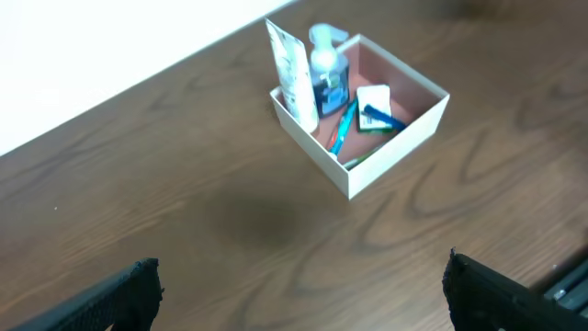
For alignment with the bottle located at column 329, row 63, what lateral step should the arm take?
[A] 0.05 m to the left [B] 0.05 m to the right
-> B
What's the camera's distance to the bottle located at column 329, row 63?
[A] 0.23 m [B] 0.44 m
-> B
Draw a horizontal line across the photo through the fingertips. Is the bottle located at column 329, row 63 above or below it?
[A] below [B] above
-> B
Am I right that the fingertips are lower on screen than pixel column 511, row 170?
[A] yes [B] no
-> A
